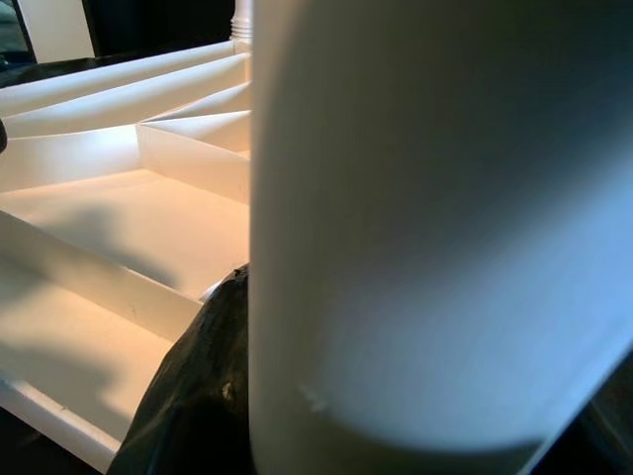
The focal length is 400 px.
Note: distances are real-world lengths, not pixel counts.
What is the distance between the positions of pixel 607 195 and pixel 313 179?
3.6cm

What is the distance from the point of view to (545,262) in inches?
2.04

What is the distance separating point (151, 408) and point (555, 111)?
0.224ft

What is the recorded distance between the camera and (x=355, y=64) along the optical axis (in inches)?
1.83

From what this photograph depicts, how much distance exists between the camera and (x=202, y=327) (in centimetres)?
6.9

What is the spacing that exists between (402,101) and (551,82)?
1.6 centimetres

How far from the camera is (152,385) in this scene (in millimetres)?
65

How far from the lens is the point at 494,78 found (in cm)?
4.3

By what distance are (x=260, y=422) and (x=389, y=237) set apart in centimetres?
3.7

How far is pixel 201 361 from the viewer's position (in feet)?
0.20

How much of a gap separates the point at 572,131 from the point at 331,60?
0.03m

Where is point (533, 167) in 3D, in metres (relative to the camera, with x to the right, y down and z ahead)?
(0.026, -0.008, 0.047)

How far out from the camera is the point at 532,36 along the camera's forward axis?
4.1cm

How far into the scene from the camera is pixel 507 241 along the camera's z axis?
2.01 inches

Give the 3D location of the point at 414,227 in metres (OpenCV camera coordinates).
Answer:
(0.013, -0.001, 0.052)

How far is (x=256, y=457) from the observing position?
0.213 ft

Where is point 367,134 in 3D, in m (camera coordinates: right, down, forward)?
(0.006, -0.012, 0.048)
